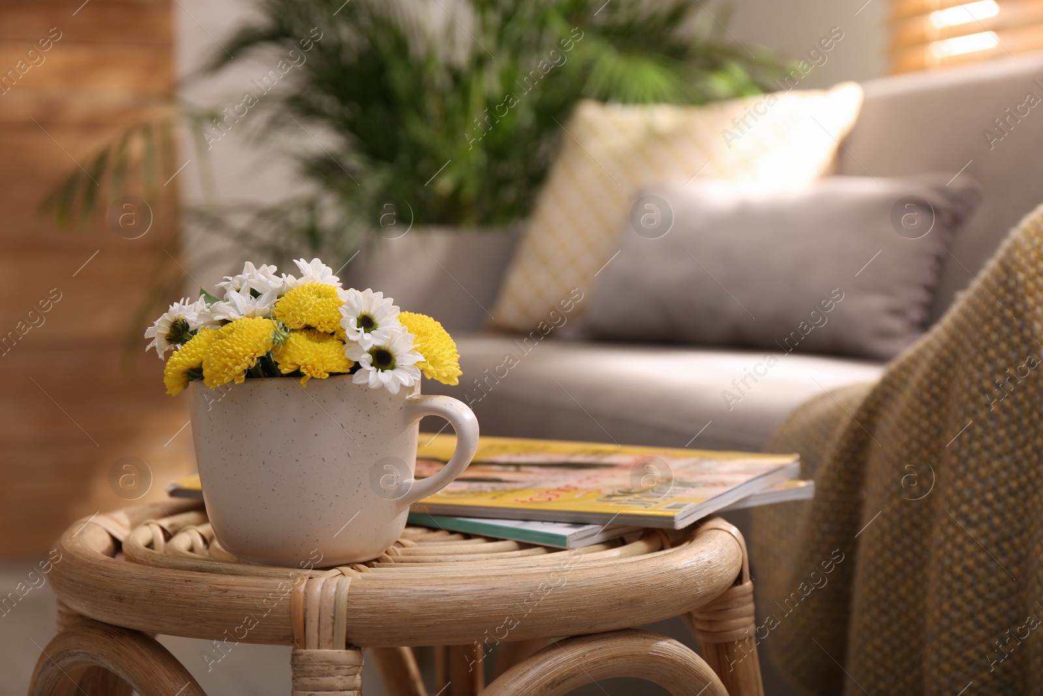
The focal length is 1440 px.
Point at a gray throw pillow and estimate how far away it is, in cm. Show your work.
Position in the image: (782, 265)
Edge pixels: (594, 287), (973, 209)
Span in the image = sqrt((973 - 594)**2 + (287 - 209)**2) = 387 px
Actual span ~ 38.0 cm
Distance = focal length * actual span / span in the image = 1440 * 38.0 / 387 = 141.4 cm
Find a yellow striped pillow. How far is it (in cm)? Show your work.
Position in the image: (648, 161)
Edge pixels: (500, 286), (851, 83)
Span in the image = sqrt((851 - 500)**2 + (286 - 83)**2) = 405 px
Actual span ~ 46.9 cm
Distance = focal length * actual span / span in the image = 1440 * 46.9 / 405 = 166.8 cm
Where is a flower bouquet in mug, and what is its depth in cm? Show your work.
Position in the image: (308, 412)
Edge pixels: (227, 278), (389, 544)
Span in the image = sqrt((389 - 227)**2 + (544 - 278)**2) = 311 px
Actual span ~ 16.0 cm
Distance = focal length * actual span / span in the image = 1440 * 16.0 / 311 = 74.1 cm
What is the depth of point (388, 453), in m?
0.751
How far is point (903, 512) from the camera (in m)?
0.931
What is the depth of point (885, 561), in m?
0.936
